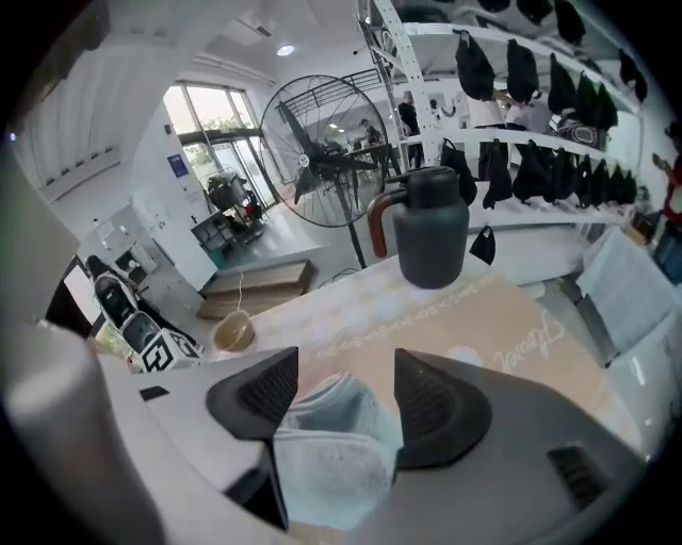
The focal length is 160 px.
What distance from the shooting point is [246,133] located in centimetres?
347.7

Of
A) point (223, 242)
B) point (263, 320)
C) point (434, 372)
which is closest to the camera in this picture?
point (434, 372)

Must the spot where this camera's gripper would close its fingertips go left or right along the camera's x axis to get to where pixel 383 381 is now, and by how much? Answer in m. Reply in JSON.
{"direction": "right", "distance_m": 0.066}

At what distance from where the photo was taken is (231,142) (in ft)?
10.165

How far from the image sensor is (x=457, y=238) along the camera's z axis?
234 mm

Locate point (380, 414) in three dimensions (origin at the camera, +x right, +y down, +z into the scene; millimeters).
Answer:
(51, 202, 174)

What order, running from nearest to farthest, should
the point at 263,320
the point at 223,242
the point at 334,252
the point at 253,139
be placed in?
the point at 263,320, the point at 334,252, the point at 223,242, the point at 253,139

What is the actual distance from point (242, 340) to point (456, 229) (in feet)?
1.593

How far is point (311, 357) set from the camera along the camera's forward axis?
28.0 centimetres

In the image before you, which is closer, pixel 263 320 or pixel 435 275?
pixel 435 275

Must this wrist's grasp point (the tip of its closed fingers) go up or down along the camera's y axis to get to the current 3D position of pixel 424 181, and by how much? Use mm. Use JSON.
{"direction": "up", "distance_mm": 184}

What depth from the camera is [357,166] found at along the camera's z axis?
660 millimetres

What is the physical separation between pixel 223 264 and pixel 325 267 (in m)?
1.926

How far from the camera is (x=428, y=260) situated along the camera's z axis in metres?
0.270

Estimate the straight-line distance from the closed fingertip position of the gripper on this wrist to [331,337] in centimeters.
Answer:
21.2

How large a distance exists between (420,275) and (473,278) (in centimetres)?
13.0

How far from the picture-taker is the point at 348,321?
31.8cm

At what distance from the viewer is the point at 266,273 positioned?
1758 mm

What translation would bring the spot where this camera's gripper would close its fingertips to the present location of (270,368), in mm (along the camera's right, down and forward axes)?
(-27, -8, -44)

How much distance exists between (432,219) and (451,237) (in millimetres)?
45

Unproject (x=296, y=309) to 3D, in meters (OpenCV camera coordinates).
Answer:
(-0.121, 0.101, 0.392)

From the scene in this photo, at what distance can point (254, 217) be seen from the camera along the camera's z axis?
3.499 metres

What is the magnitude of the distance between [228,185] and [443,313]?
3540mm

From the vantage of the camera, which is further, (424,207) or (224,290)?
(224,290)

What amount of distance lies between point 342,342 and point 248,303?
161.8 centimetres

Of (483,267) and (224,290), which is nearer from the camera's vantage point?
(483,267)

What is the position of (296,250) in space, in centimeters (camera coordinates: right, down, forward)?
(-55.6, -22.0, 181.5)
